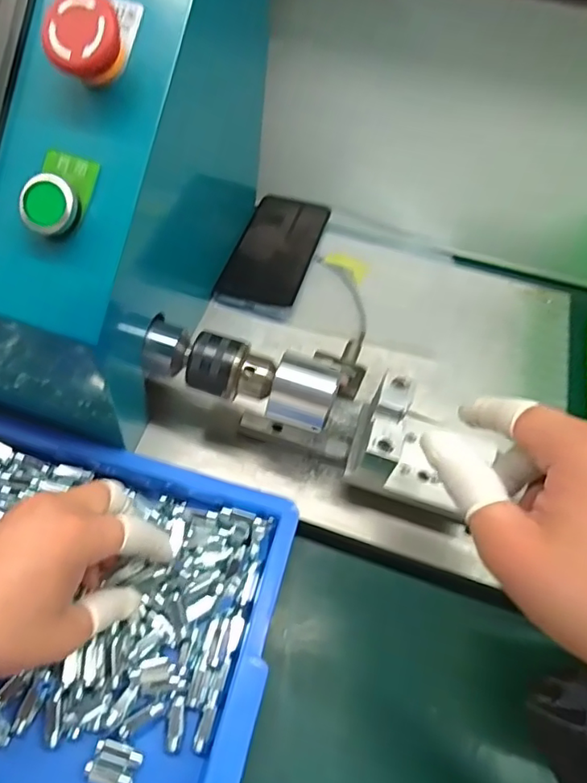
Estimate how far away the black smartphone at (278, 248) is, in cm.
50.9
